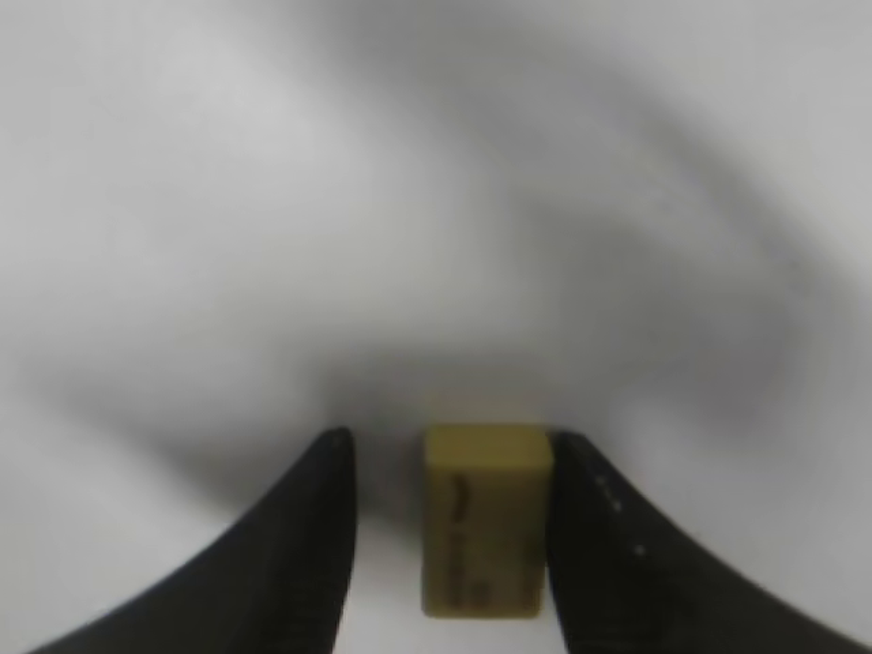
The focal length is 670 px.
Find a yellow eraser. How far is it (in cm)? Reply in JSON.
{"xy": [488, 470], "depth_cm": 10.4}
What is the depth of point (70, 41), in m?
0.09
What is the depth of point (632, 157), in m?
0.10
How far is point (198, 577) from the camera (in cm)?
7.5
